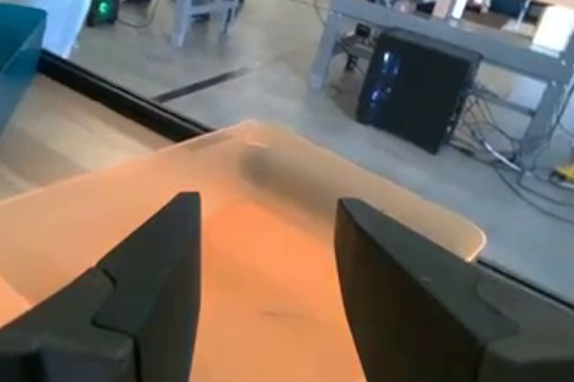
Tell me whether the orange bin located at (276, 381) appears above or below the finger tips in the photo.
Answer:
In the photo, the orange bin located at (276, 381) is below the finger tips.
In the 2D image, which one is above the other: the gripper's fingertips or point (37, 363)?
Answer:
The gripper's fingertips appear above point (37, 363) in the 2D image.
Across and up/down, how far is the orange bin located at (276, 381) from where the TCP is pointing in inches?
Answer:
Needs 1.0 in right and 7.0 in down to point at the orange bin.
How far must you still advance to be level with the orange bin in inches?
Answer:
It's 5.6 in.
